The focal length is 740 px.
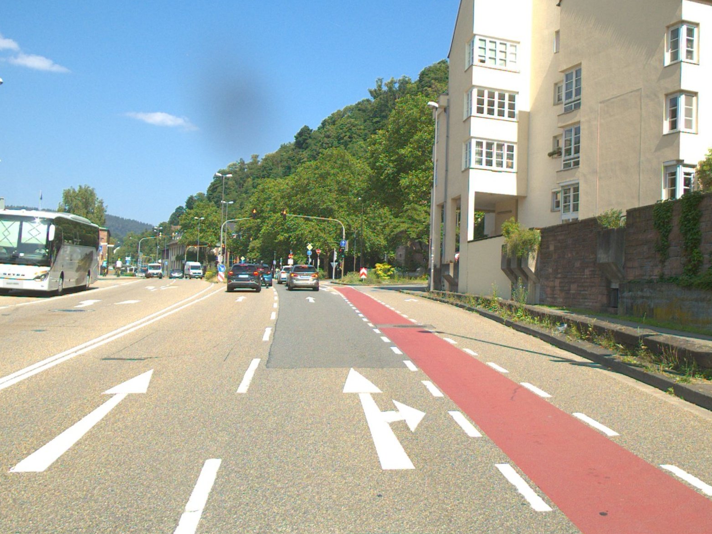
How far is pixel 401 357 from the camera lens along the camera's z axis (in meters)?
12.1

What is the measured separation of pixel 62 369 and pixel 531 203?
33.3m

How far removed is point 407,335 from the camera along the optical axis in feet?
52.4

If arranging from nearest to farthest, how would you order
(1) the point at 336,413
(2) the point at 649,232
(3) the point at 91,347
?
1. (1) the point at 336,413
2. (3) the point at 91,347
3. (2) the point at 649,232

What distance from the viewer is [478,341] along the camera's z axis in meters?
15.2

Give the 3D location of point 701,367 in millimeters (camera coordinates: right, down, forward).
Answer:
(4488, 1236, 9491)

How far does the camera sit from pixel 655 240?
2095cm

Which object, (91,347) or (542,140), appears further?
(542,140)

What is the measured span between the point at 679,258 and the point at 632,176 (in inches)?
503

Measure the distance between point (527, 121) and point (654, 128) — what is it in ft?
35.8

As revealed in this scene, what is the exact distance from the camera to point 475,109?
131 ft

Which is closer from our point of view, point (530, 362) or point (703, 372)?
point (703, 372)

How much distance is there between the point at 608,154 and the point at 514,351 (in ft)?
73.6

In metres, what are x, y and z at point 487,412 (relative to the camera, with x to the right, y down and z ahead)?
(1.37, 1.44, 7.64)

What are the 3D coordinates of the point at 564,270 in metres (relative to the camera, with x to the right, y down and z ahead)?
(7.69, 0.13, 27.03)

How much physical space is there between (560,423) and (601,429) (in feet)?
1.34

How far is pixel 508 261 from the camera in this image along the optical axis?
31.8 m

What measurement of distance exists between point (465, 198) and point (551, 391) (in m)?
31.9

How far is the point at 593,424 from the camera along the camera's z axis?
706 cm

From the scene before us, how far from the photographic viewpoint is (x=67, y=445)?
6228 millimetres

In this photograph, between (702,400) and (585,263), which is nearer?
(702,400)

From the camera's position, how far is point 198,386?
9102mm

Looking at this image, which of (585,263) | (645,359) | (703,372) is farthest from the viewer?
(585,263)
